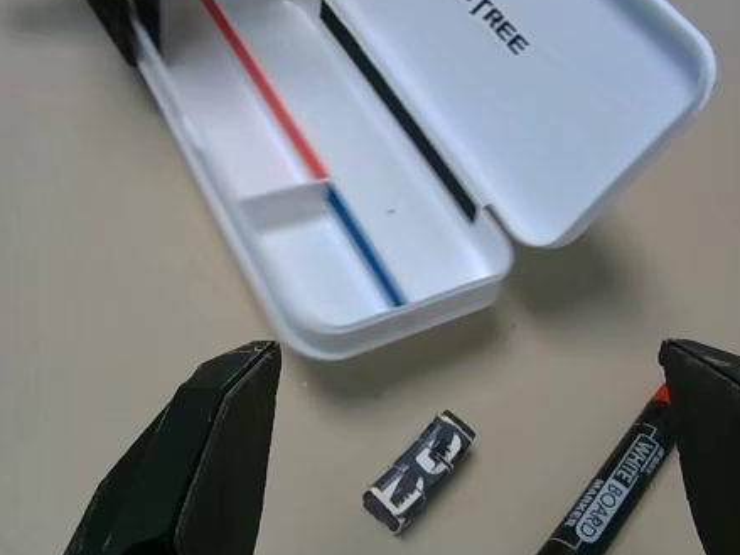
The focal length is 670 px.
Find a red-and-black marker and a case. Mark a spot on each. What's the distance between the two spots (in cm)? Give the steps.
Red-and-black marker: at (580, 542), depth ≈ 22.1 cm
Case: at (430, 103), depth ≈ 28.0 cm
Offset in the image plane ≈ 17.3 cm
Depth offset = 28.0 − 22.1 = 5.9 cm
Straight-line distance = √(offset in the image plane² + depth offset²) = √(17.3² + 5.9²) = 18.3 cm
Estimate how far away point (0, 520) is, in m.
0.19
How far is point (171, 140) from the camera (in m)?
0.27
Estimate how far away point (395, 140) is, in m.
0.29
